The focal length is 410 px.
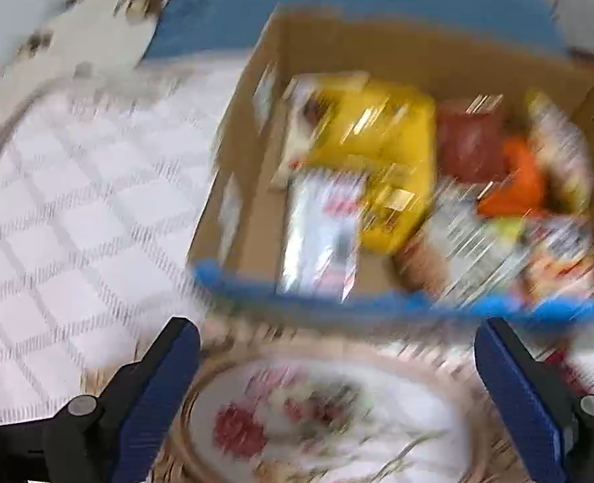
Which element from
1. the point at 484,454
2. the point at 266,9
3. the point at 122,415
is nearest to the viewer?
the point at 122,415

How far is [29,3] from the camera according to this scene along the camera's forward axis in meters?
0.883

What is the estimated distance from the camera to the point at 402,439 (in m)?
0.280

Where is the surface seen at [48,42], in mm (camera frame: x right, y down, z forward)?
(-712, -538, 914)

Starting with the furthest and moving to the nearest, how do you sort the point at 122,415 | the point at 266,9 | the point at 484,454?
the point at 266,9 > the point at 484,454 > the point at 122,415

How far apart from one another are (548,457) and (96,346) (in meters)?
0.320

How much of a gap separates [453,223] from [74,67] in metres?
1.016

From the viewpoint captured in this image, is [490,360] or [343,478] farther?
[343,478]

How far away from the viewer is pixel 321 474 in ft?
0.894

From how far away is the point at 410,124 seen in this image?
1.067 ft

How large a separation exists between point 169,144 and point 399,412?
0.297 m

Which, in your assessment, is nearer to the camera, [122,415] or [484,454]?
[122,415]

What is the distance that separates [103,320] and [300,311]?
0.169 metres

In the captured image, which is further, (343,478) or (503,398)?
(343,478)

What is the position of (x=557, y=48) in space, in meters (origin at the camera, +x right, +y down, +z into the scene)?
(0.741, -0.556, 0.929)

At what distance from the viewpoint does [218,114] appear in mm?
372

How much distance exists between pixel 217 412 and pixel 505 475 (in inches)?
9.01

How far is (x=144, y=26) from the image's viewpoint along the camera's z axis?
3.356ft

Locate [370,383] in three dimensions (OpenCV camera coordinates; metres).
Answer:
(0.054, 0.108, 0.298)

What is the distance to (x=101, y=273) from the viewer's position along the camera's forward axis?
0.318m

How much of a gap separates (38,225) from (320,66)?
297 mm

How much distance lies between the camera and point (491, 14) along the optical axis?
982 millimetres

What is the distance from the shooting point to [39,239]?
0.323 m
